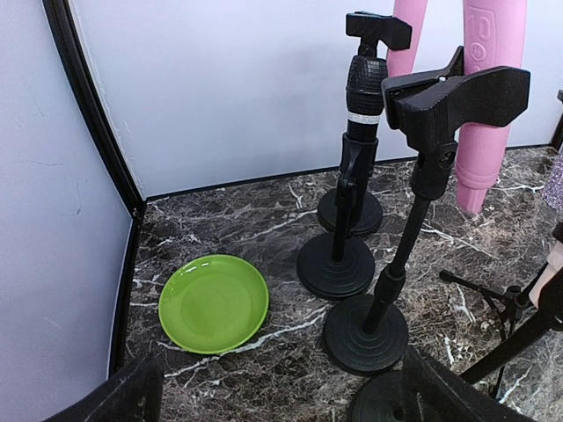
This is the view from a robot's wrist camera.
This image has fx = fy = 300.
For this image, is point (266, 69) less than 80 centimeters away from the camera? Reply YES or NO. YES
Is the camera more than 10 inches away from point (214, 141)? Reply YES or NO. YES
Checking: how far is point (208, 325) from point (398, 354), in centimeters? 24.0 centimeters
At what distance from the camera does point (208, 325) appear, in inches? 14.5 inches
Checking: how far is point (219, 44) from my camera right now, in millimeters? 417 millimeters
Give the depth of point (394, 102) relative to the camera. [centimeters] 13.3 centimeters
